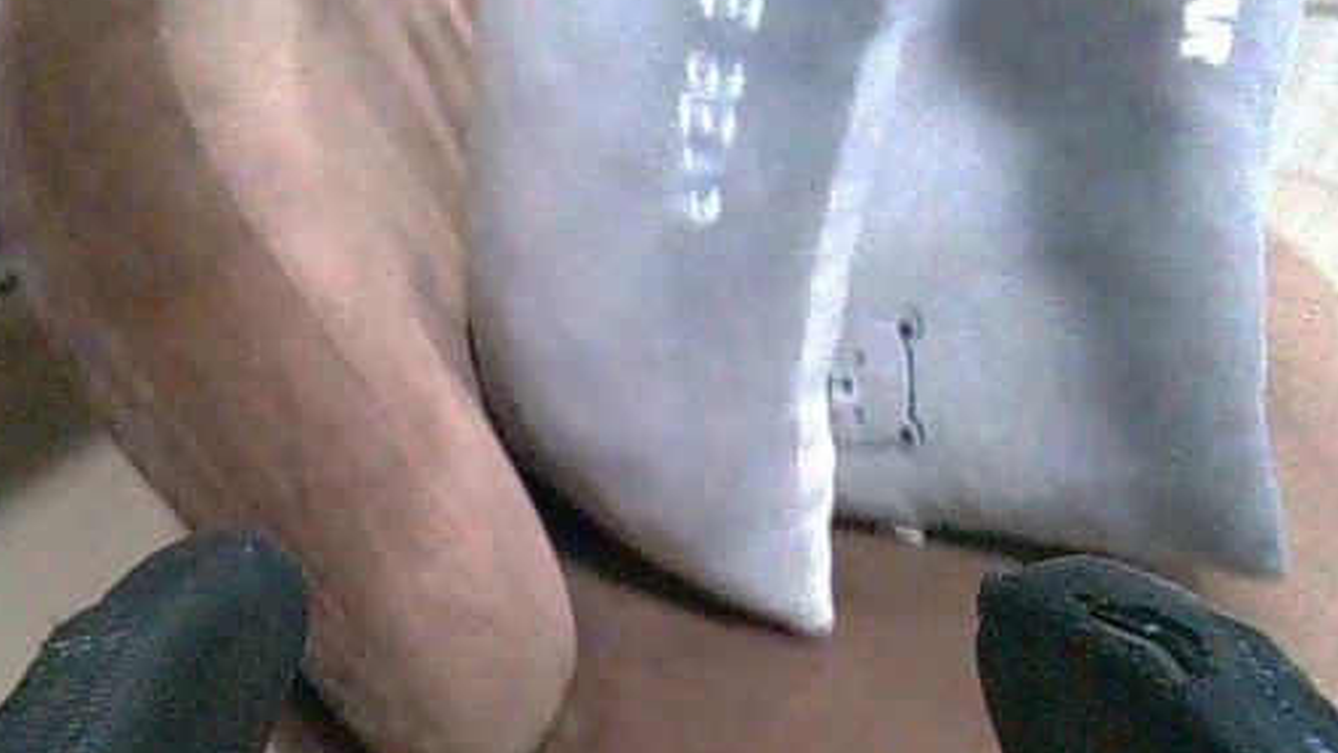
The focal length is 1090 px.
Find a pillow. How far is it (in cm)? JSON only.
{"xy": [684, 30], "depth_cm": 42.6}
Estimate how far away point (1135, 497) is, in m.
0.522
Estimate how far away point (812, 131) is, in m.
0.432
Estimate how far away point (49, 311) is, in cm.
44.4
